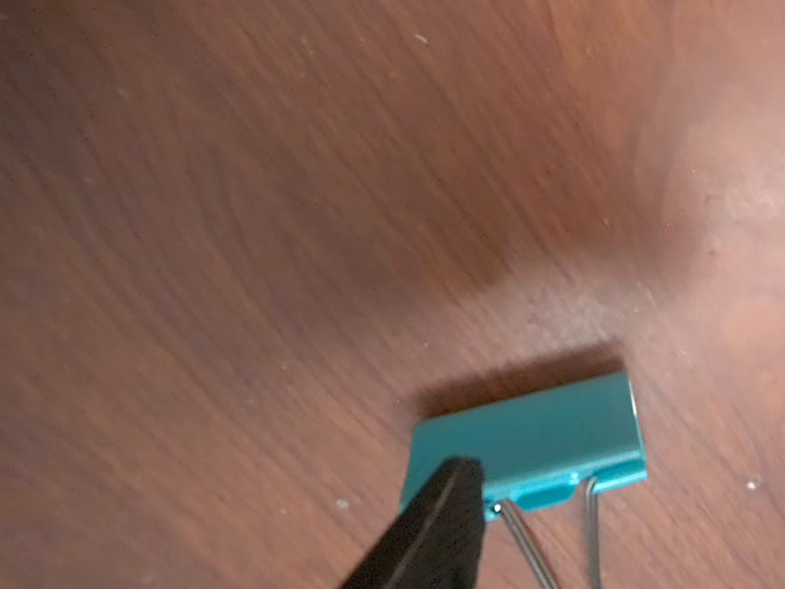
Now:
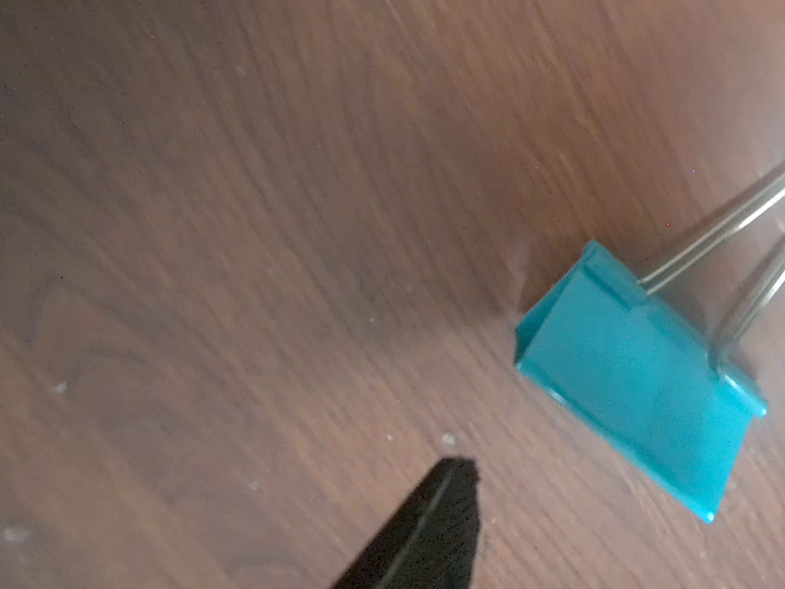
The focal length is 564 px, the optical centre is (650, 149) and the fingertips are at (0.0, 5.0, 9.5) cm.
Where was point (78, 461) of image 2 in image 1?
out of view
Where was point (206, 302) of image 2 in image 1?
[76, 406]
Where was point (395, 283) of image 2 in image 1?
[269, 363]
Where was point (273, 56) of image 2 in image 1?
[121, 164]
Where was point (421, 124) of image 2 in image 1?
[278, 211]
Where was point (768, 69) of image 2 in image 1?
[601, 130]
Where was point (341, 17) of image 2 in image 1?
[186, 121]
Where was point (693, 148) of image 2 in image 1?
[542, 206]
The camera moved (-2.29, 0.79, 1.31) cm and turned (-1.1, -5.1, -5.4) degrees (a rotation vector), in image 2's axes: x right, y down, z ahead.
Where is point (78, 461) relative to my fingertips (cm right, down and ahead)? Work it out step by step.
Match in image 1: out of view, so can't triangulate
Depth by eye ~ 13.7 cm
Right of the camera ~ -14.0 cm
Down from the camera ~ 7.1 cm
From the fingertips = (right, down, depth) - fingertips = (-14.0, 7.1, 13.7) - (0.0, 5.0, 9.5) = (-14.0, 2.1, 4.2) cm
Between the fingers? no
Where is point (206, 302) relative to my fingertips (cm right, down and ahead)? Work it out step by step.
Match in image 1: (76, 406)
Lens distortion: small
Without the rotation = (76, 406) rotated by (1.1, 5.1, 5.4) degrees = (155, 325)
Disparity in x = 155 - 206 = -51 px
Pixels from centre = 155 - 650 = -495 px
Depth = (focal length * move right - pixels from centre * move ahead) / disparity = (564 * (-2.29) - (-495) * 1.31) / (-51) = (-1291.56 - (-648.45)) / (-51) = -643.11 / (-51) = 12.6 cm
Right of the camera ~ -9.9 cm
Down from the camera ~ 3.2 cm
From the fingertips = (right, down, depth) - fingertips = (-9.9, 3.2, 12.6) - (0.0, 5.0, 9.5) = (-9.9, -1.8, 3.1) cm
Between the fingers? no
